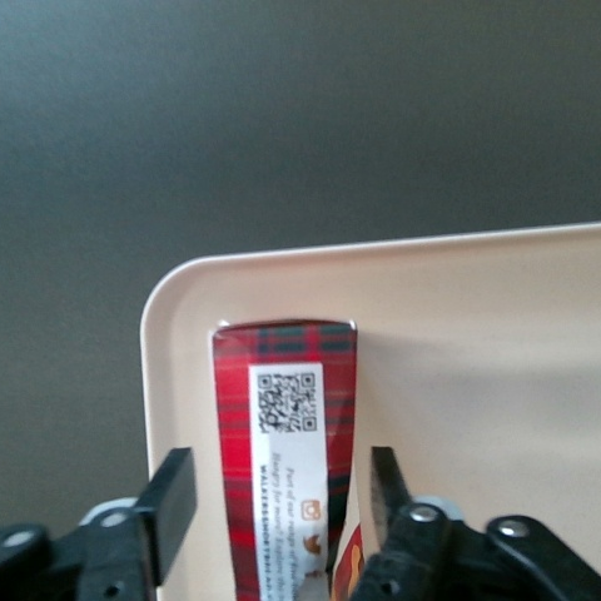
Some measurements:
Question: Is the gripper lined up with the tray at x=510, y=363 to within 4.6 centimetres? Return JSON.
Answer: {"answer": false}

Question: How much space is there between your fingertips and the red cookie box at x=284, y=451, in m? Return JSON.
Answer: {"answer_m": 0.038}

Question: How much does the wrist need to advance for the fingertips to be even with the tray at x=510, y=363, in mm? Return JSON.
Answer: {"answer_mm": 67}

